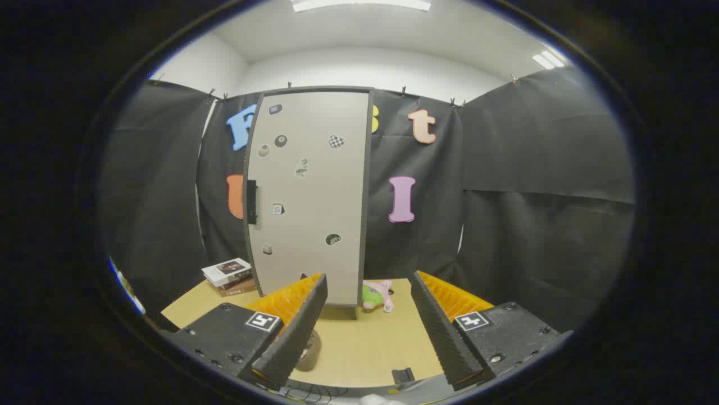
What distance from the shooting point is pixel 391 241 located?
1246mm

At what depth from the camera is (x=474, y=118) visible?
3.283 feet

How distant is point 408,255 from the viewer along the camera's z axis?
126.4 cm

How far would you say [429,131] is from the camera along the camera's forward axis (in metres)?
1.192

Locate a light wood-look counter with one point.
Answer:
(371, 343)

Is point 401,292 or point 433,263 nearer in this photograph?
point 401,292

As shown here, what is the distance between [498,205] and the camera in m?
0.871

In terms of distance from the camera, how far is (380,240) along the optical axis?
1.239 meters

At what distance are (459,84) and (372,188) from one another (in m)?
1.449

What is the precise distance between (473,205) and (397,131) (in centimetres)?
80.3

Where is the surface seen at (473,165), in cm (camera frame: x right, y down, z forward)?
(77.0, -32.2, 108.9)

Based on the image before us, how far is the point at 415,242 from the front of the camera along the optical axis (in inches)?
49.65

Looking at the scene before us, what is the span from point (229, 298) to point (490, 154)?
1662 millimetres

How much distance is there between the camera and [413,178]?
47.70 inches

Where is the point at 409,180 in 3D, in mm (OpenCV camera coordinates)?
(306, -192, 1212)

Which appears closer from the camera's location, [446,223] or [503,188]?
[503,188]

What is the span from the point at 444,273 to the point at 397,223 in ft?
2.040

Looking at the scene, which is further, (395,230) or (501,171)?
(395,230)
